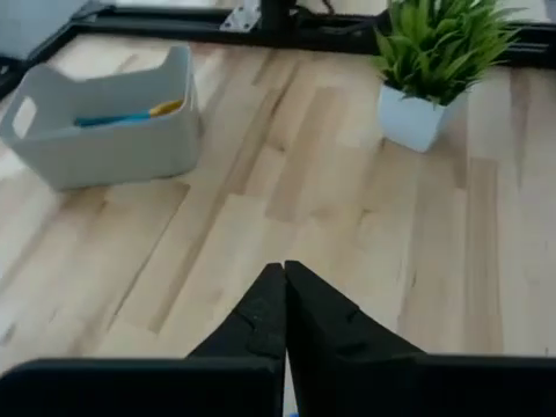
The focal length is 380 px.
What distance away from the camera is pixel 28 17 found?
2.94 metres

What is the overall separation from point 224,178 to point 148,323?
0.17 meters

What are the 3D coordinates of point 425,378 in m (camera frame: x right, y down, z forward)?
(0.014, 0.016, 0.037)

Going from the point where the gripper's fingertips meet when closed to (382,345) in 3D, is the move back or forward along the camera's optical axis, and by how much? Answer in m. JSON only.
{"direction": "back", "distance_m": 0.048}

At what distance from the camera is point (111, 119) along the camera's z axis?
0.47 meters

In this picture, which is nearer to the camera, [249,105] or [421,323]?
[421,323]

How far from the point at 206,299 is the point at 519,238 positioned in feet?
0.91

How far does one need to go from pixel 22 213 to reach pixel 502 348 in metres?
0.46

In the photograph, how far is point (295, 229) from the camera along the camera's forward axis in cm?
35.8

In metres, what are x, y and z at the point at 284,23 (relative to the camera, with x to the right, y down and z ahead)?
(0.008, -0.265, 0.542)

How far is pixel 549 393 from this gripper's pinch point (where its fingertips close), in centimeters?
7.6

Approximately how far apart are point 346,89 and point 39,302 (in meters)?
0.42

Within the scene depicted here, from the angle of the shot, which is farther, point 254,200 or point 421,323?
point 254,200

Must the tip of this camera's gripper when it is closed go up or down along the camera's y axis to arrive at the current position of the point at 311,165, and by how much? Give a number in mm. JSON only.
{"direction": "up", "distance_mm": 67}

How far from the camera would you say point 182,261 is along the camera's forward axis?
1.115 feet

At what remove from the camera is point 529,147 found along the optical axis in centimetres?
41.3

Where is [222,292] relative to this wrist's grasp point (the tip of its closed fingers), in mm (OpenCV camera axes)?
(-49, 52, 209)

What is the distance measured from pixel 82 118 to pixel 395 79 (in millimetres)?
379

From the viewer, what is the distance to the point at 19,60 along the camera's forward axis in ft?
1.79

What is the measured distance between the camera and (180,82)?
45.3cm

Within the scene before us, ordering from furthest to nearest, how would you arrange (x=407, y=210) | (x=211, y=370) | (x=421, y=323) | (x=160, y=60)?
(x=160, y=60), (x=407, y=210), (x=421, y=323), (x=211, y=370)

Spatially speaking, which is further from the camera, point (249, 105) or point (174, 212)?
point (249, 105)

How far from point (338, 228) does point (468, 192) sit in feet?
0.44

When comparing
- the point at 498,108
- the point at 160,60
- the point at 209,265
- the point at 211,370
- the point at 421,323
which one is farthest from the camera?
the point at 160,60

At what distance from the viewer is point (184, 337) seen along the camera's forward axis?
295mm

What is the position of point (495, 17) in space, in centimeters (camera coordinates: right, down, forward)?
(17.5, -15.5, 31.9)

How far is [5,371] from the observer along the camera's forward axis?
0.921ft
